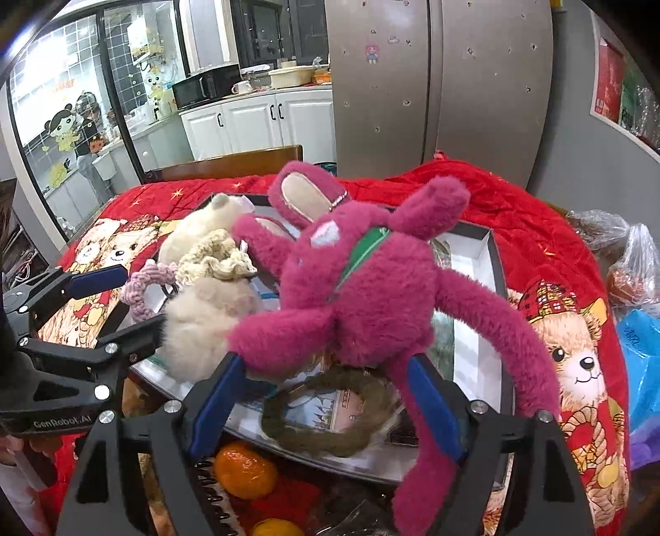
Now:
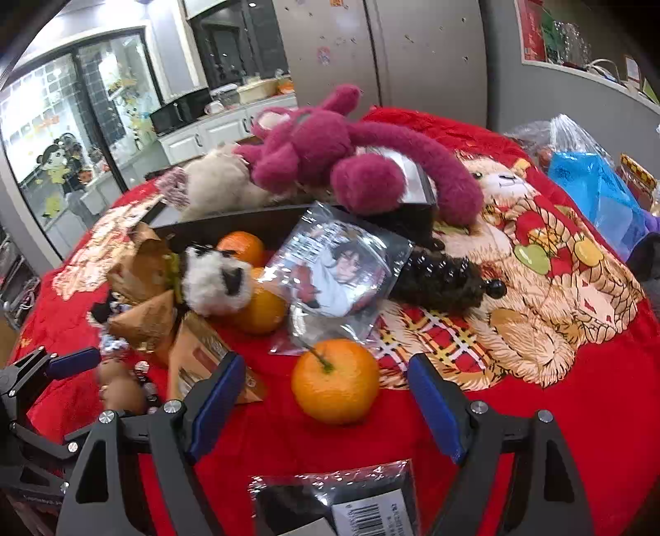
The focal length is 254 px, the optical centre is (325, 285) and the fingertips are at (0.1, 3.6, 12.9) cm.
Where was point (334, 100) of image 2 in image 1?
[421, 212]
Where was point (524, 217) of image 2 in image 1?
[579, 430]
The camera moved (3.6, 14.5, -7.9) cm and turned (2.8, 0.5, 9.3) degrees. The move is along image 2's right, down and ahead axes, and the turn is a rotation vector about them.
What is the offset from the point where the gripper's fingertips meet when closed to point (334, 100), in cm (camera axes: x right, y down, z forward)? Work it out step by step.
In image 1: (421, 212)
Lens distortion: too large to triangulate
Estimated depth ≈ 20.3 cm
Right of the camera ≈ 1.0 cm
Down from the camera ≈ -18.3 cm
From the fingertips = (right, down, depth) - fingertips = (1.0, -18.3, 20.3) - (0.1, 3.6, 12.9) = (0.9, -21.9, 7.4) cm
Between the fingers? no
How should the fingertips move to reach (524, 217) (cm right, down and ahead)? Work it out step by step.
In image 1: (579, 430)
Lens distortion: too large to triangulate
Estimated depth ≈ 16.8 cm
Right of the camera ≈ 17.8 cm
Down from the camera ≈ -6.0 cm
From the fingertips = (right, down, depth) - fingertips = (17.8, -6.0, 16.8) - (0.1, 3.6, 12.9) = (17.7, -9.6, 3.9) cm
Between the fingers? no
